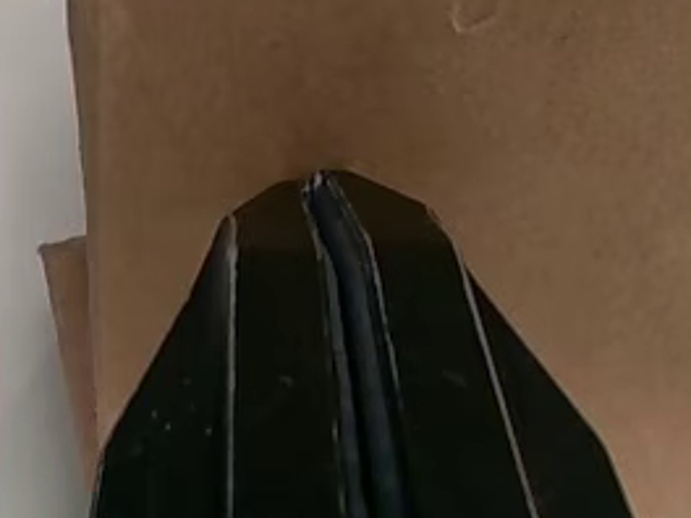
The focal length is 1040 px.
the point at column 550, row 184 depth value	0.097 metres
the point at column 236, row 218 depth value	0.078 metres
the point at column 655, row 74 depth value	0.091 metres
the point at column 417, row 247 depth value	0.075 metres
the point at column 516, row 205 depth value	0.098 metres
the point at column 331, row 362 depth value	0.068 metres
